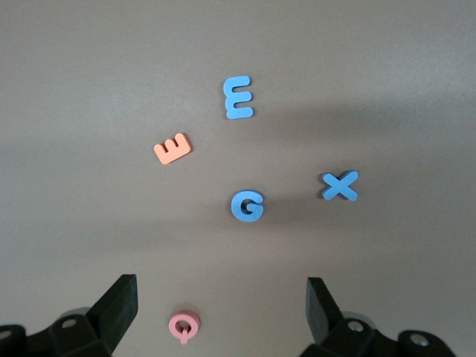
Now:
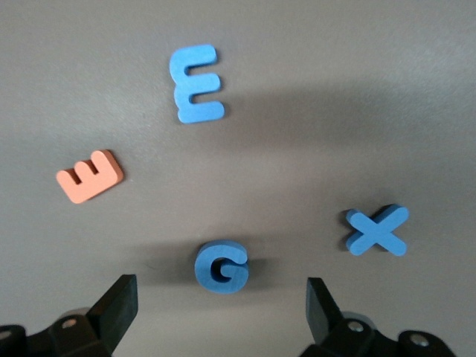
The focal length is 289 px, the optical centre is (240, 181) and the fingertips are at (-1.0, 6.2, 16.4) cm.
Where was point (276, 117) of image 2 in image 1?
[282, 117]
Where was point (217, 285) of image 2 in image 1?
[244, 216]
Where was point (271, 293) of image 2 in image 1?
[277, 222]
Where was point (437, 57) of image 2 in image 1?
[375, 85]
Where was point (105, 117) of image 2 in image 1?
[183, 114]
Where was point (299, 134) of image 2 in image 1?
[295, 127]
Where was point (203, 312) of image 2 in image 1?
[234, 234]
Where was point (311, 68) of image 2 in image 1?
[303, 89]
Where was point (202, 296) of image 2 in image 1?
[235, 223]
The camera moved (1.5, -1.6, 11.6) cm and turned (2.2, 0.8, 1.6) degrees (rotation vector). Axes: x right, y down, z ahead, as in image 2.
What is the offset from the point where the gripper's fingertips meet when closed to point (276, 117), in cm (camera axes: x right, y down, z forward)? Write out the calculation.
In image 1: (282, 117)
Lens distortion: small, but the shift is too small to rely on once the turn is undone
Depth ≈ 15.5 cm
Right of the camera = (x - centre x) × depth / focal length = (276 - 240) × 15.5 / 289 = 1.9 cm
Down from the camera = (y - centre y) × depth / focal length = (117 - 181) × 15.5 / 289 = -3.4 cm
Offset = (right, down, depth) - fingertips = (1.9, -3.4, 15.5) - (-1.0, 6.2, 16.4) = (2.9, -9.6, -0.9) cm
Would the fingertips close on that exact spot? no
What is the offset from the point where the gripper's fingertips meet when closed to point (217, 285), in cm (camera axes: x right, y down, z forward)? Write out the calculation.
In image 1: (244, 216)
Lens distortion: small
Corrected for the turn = (244, 216) rotated by (-2.2, -0.8, -1.6) degrees = (241, 227)
Shift in y = 227 - 285 = -58 px
Pixels from centre = 227 - 181 = 46 px
Depth = (focal length × move down - pixels from centre × move ahead) / shift = (289 × (-1.6) - 46 × 11.6) / (-58) = (-462.4 - 533.6) / (-58) = -996 / (-58) = 17.2 cm
Right of the camera = (x - centre x) × depth / focal length = (217 - 240) × 17.2 / 289 = -1.4 cm
Down from the camera = (y - centre y) × depth / focal length = (285 - 181) × 17.2 / 289 = 6.2 cm
Offset = (right, down, depth) - fingertips = (-1.4, 6.2, 17.2) - (-1.0, 6.2, 16.4) = (-0.4, 0.0, 0.8) cm
Would the fingertips close on that exact spot? maybe
